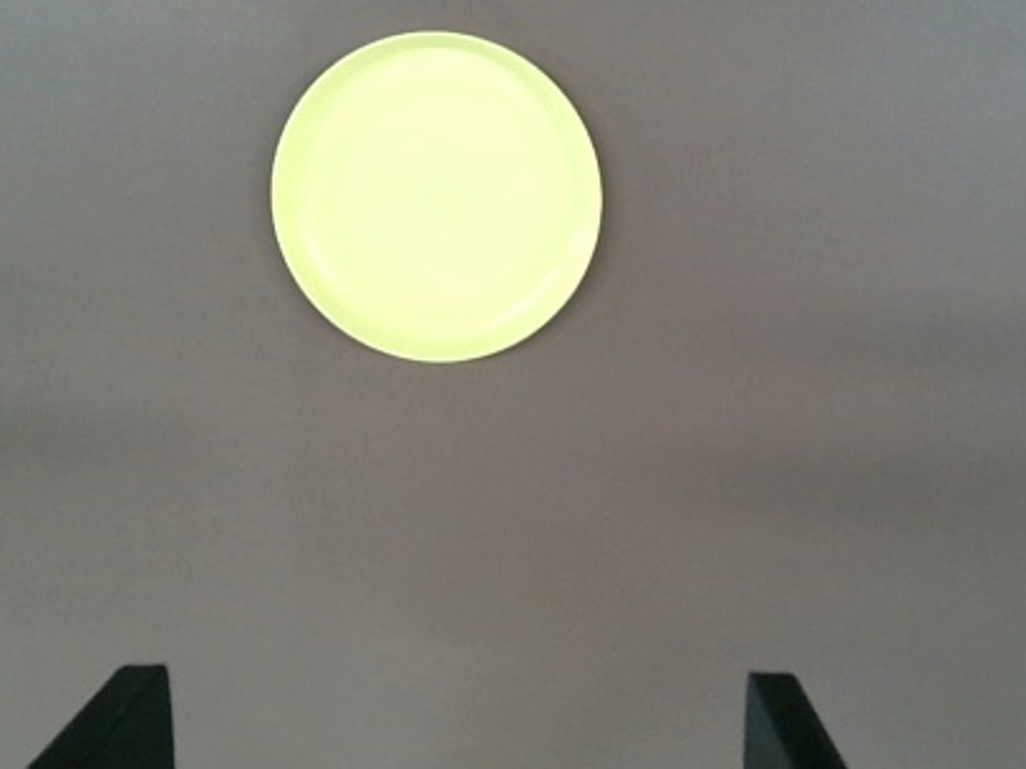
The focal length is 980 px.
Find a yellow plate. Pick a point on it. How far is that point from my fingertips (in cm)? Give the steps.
Where the fingertips would meet: pixel (469, 697), depth ≈ 16.4 cm
Yellow plate: pixel (434, 187), depth ≈ 55.7 cm
Forward = object depth − fingertip depth = 55.7 − 16.4 = 39.3 cm
Right of the fingertips ≈ -4.5 cm
Down from the fingertips ≈ -14.8 cm
Straight-line distance = √(forward² + right² + down²) = √(39.3² + (-4.5)² + (-14.8)²) = 42.2 cm
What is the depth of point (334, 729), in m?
0.65
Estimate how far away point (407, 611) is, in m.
0.63
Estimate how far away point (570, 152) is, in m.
0.55
